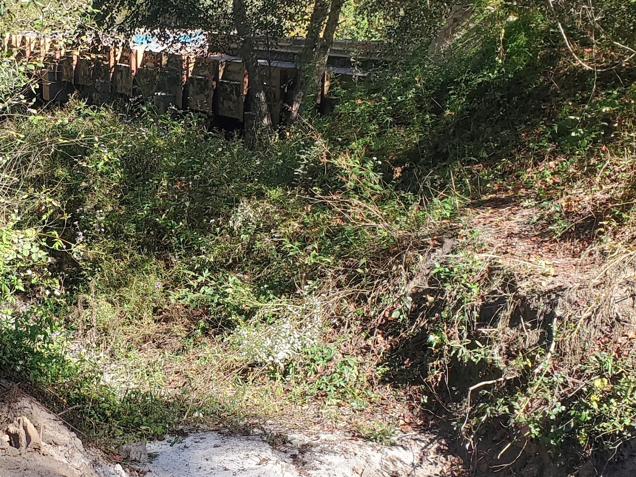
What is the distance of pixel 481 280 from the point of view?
22.8 feet

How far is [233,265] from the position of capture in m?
8.67

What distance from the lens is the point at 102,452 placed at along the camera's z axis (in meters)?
5.46

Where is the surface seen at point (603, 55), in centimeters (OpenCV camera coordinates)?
(256, -166, 840)

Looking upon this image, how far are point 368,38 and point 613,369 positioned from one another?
7.17 meters

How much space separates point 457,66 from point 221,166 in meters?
2.65

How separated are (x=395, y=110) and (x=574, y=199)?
2.52 m

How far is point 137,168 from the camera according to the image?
9.39 m

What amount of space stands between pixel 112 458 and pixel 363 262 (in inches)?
125

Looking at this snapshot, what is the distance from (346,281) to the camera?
7929 mm

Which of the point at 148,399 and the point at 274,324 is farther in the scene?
the point at 274,324

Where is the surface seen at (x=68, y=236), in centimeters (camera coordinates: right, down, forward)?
(-282, -3, 929)

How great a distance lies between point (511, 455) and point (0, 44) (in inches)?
251

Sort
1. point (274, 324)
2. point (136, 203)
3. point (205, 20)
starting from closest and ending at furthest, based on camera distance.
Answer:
point (274, 324)
point (136, 203)
point (205, 20)

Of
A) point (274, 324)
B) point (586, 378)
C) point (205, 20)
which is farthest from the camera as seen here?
point (205, 20)

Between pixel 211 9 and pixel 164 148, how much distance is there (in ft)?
8.61

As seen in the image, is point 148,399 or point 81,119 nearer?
point 148,399

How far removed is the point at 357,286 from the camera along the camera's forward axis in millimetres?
7800

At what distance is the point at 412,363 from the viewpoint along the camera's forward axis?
7342 mm

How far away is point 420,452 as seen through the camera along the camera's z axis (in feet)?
21.6

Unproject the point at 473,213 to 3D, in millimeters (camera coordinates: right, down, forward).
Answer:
(1360, -214, 7997)

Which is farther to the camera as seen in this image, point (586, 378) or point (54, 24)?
point (54, 24)

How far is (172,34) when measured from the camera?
1143cm
